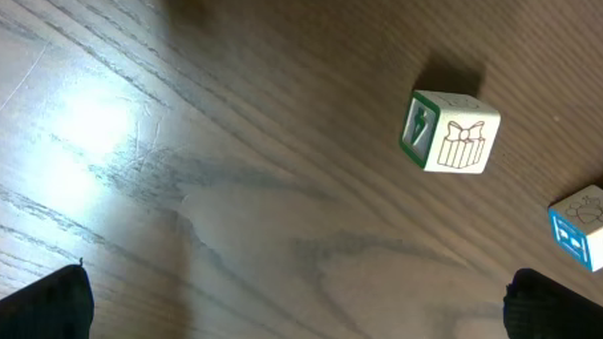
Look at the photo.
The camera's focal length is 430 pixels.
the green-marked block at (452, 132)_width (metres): 0.040
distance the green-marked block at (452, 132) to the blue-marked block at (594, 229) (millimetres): 116
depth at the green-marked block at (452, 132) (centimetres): 18.5
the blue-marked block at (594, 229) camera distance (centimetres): 23.0
